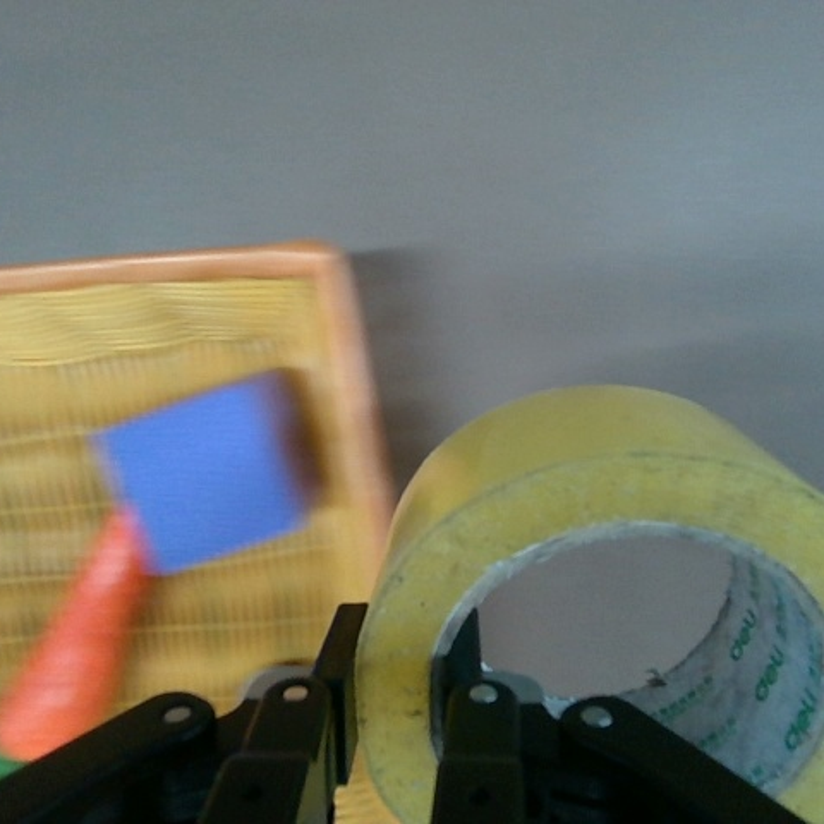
Question: teleop here, will the purple-blue block fit between the pads at 0.1 metres open?
Answer: Yes

Question: What distance separates the purple-blue block from the camera? Reply in plain English.
Answer: From the viewpoint of this photo, the purple-blue block is 0.250 metres away.

